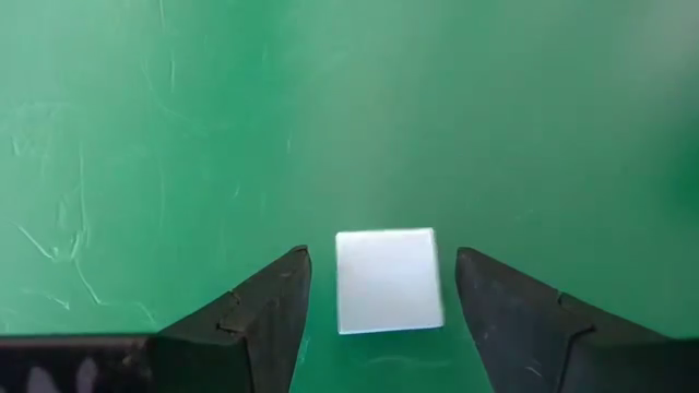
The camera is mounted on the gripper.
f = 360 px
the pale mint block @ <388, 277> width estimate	1.2 in
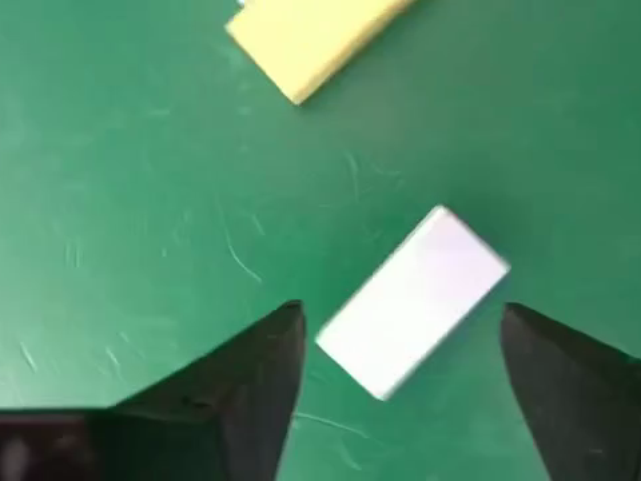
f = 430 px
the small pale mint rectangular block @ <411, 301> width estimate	1.2 in
